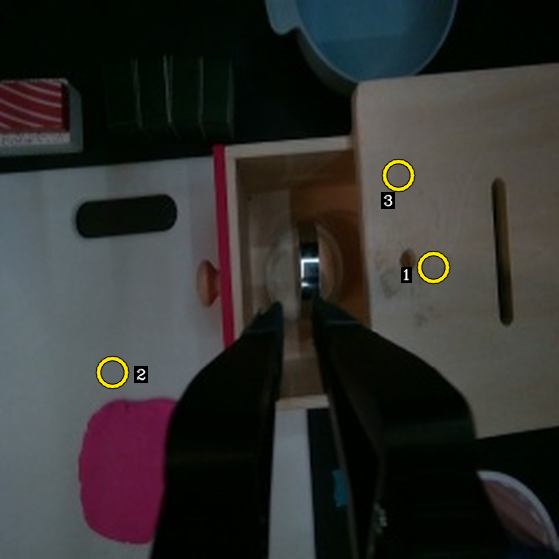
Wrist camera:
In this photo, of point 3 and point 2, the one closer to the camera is point 3.
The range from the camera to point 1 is 187 mm.
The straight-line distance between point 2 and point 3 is 256 mm.
